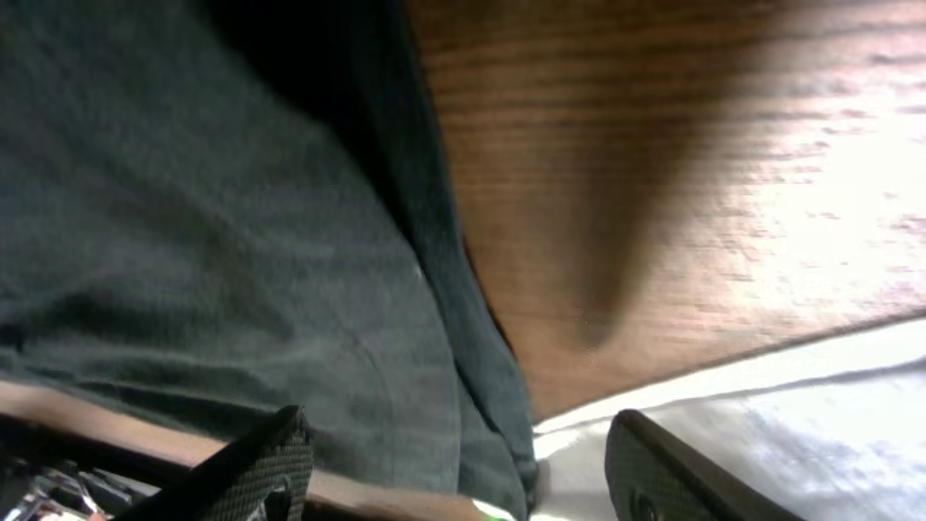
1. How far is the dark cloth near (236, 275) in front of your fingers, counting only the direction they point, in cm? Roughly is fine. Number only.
3
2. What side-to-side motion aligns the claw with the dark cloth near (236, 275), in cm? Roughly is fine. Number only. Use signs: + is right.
-5
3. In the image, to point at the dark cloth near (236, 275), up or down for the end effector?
up
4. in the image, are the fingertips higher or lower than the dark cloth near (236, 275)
lower
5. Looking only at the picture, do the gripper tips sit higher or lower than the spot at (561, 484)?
higher
